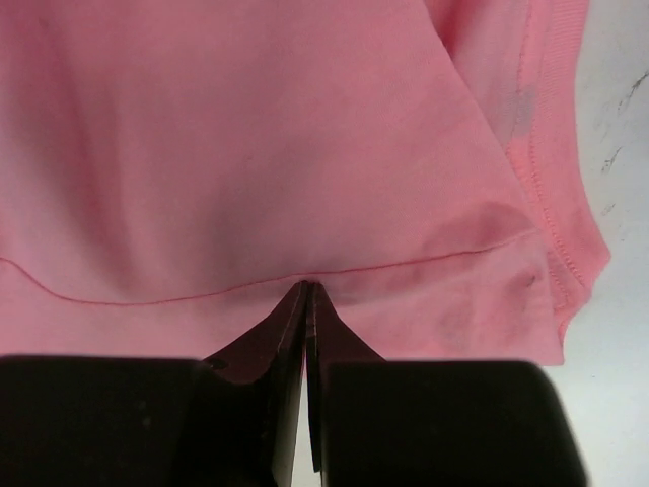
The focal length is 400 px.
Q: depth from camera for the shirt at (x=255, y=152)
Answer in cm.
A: 12cm
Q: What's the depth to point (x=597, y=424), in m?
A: 0.24m
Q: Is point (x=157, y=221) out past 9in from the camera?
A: nope
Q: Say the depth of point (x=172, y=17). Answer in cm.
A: 10cm
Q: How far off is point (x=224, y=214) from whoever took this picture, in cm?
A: 13cm
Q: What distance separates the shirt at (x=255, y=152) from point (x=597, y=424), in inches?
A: 10in
